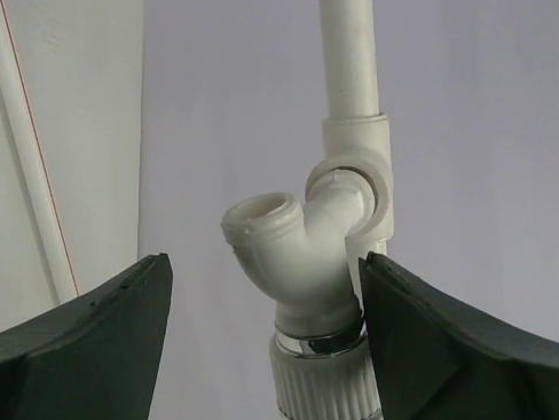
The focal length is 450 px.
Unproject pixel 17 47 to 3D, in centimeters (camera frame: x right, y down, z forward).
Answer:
(-29.8, -18.4, 49.7)

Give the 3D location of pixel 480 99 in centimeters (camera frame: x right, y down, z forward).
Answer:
(29.7, -16.3, 66.6)

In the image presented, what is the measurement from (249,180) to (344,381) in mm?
600

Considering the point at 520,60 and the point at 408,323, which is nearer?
the point at 408,323

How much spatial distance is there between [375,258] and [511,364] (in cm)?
7.4

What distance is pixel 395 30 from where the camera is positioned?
0.711 metres

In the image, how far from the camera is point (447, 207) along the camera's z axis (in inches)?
25.59

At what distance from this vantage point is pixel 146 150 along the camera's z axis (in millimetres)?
770

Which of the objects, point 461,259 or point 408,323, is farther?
point 461,259

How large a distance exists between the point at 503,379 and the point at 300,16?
771mm

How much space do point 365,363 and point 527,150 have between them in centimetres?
61.5

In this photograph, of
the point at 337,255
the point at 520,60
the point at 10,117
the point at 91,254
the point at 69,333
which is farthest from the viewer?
the point at 520,60

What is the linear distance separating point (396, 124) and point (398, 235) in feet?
0.558

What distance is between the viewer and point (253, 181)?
71.9 centimetres

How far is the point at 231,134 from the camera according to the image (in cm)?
74.1

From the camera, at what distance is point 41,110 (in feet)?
1.736

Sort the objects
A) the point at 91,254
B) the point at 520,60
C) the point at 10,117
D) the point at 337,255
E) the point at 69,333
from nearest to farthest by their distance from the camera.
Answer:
the point at 69,333, the point at 337,255, the point at 10,117, the point at 91,254, the point at 520,60

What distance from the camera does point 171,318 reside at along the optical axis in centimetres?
71.1

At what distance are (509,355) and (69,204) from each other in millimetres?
583

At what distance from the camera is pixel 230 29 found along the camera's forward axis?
774 mm

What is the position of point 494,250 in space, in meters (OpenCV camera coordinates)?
(0.299, 0.057, 0.627)

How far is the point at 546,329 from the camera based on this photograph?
1.961 feet

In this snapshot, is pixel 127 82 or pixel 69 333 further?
pixel 127 82
